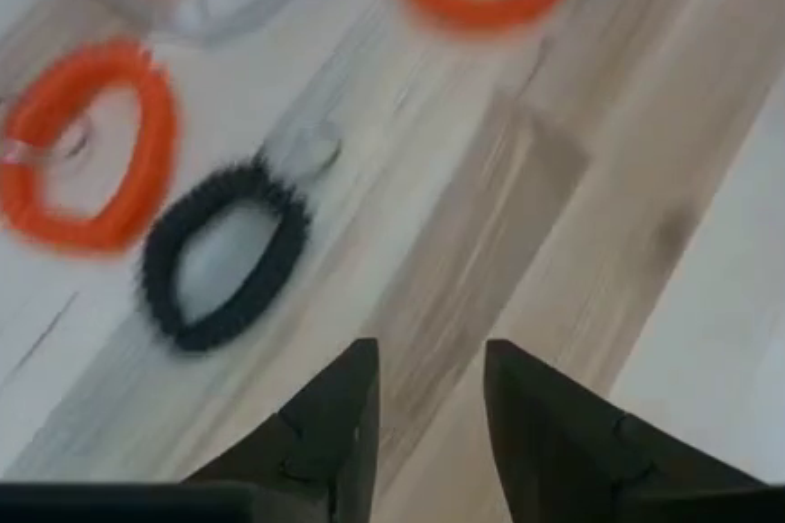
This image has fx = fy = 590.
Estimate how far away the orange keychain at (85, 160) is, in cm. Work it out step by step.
Physical size ~ 5.8 cm
Endpoints: (75, 252), (98, 46)
Apparent size = sqrt((98 - 75)**2 + (252 - 46)**2) = 207 px
Distance = focal length * physical size / apparent size = 590 * 5.8 / 207 = 16.5 cm
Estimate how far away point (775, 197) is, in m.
0.208
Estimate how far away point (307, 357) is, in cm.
16.7
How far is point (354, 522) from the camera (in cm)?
7.5
